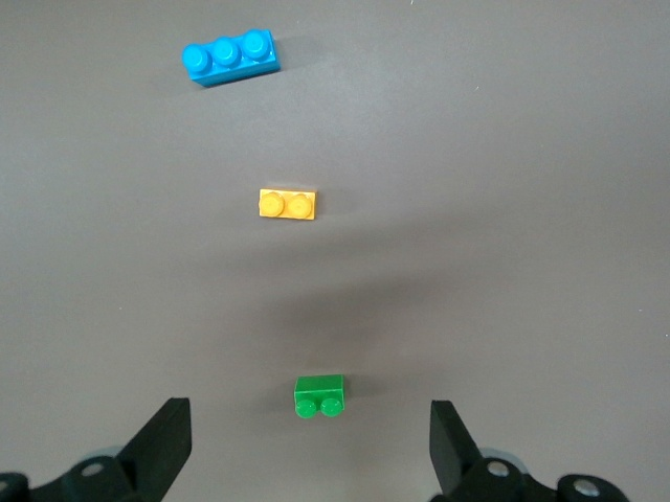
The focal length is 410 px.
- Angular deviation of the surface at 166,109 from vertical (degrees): 90
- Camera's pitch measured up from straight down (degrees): 13
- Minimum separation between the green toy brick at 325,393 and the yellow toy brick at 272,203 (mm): 216
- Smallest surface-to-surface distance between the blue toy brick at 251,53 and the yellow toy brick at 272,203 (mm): 121
